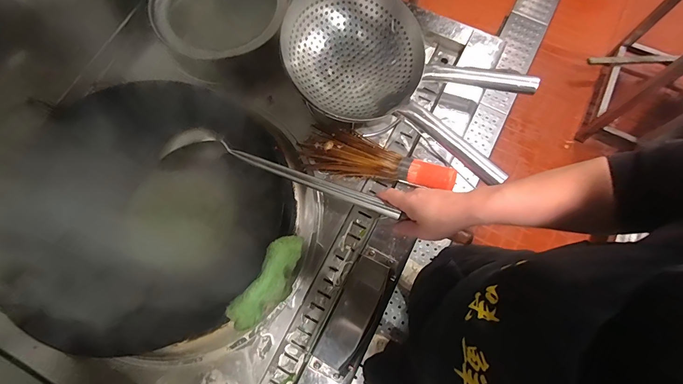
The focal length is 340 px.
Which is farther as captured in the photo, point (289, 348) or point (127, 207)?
point (289, 348)

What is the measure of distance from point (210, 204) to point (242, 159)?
0.329 ft

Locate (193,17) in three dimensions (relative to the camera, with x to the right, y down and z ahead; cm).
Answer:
(-34.2, -40.4, 79.6)

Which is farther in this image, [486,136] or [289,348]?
[486,136]

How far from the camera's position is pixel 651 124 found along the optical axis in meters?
1.730

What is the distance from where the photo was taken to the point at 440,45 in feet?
2.683

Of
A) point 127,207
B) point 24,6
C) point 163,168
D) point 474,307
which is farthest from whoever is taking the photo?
point 24,6

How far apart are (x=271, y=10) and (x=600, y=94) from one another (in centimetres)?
176.6

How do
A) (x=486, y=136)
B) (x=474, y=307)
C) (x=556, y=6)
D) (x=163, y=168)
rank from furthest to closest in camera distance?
(x=556, y=6) > (x=486, y=136) > (x=163, y=168) > (x=474, y=307)

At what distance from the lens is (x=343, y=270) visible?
2.191 feet

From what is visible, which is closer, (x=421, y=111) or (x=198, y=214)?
(x=198, y=214)

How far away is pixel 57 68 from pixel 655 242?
1031 millimetres

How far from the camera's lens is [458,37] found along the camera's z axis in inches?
31.20

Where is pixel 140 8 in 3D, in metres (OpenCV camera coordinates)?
(-0.479, -0.439, 0.820)

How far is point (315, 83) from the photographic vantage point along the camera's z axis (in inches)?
26.82

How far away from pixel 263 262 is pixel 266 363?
256mm

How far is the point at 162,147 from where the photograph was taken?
1.692 feet

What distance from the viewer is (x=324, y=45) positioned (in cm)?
71.2

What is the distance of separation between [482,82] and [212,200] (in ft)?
1.793

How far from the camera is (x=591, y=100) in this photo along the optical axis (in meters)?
1.733

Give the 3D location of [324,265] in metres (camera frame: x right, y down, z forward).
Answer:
(-0.034, 0.145, 0.676)

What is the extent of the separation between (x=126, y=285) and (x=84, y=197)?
121mm

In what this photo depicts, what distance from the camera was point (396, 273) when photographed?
2.029 feet
